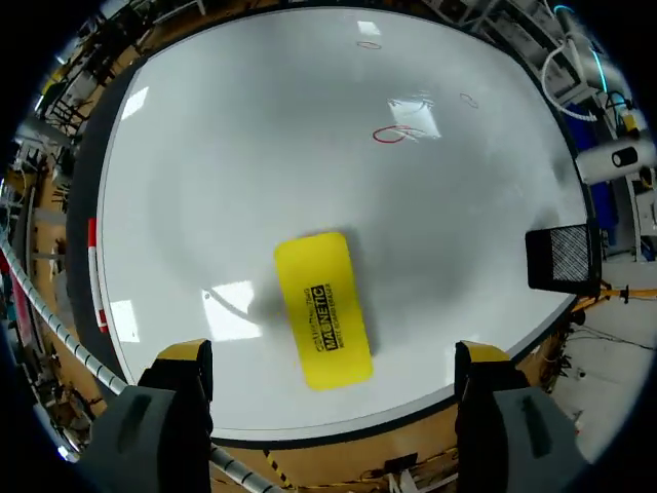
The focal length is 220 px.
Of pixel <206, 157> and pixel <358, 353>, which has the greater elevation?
Pixel <358, 353>
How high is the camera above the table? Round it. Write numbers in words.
Seventeen centimetres
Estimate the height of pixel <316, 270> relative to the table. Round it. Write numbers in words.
Three centimetres
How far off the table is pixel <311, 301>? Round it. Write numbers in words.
Three centimetres
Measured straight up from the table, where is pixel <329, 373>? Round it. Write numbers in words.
Three centimetres
